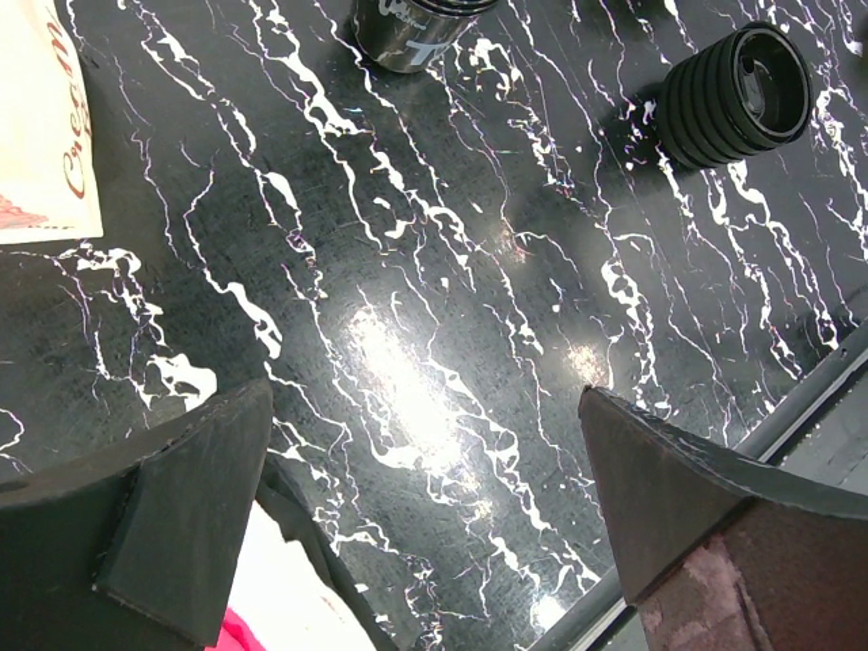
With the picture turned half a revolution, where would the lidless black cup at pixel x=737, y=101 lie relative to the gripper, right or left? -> Left.
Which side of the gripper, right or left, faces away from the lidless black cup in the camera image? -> Left.
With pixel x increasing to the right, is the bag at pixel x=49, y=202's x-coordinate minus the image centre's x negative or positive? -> Negative.
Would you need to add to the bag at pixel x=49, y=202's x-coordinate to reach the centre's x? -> Yes.
